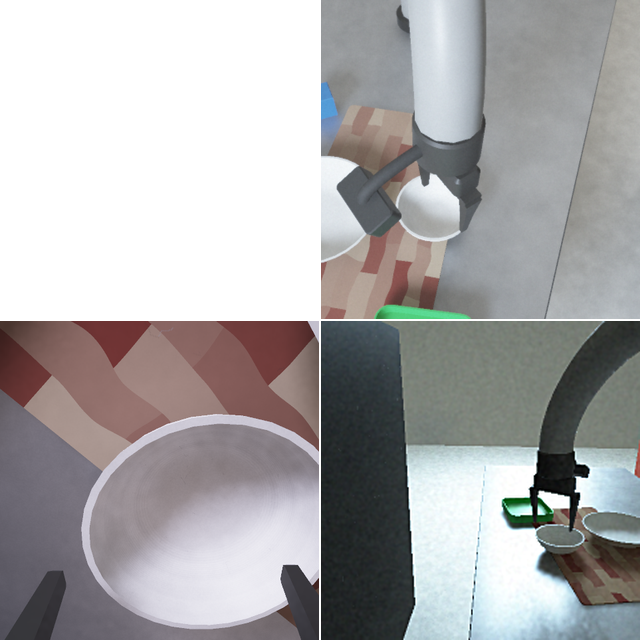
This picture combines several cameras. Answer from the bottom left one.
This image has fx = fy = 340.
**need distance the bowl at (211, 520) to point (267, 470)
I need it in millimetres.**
37mm

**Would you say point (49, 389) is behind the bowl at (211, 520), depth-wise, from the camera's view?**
no

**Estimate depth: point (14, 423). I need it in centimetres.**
15.0cm

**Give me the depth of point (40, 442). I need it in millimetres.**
154mm

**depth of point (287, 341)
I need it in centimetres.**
13.1cm

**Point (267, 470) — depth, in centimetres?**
15.0cm

